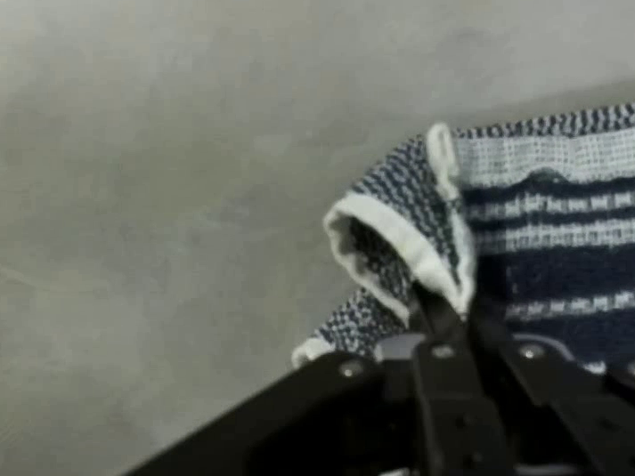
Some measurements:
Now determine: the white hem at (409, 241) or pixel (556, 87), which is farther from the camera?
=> The more distant is pixel (556, 87).
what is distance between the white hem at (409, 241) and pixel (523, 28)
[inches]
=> roughly 3.3 in
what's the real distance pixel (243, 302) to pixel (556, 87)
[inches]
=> Straight line: 4.7 in.
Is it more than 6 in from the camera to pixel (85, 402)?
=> Yes
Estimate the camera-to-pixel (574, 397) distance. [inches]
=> Roughly 4.1 in from the viewpoint.
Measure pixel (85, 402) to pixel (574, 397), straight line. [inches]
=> Estimated: 6.1 in.
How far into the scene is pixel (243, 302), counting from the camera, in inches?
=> That's 8.1 in.
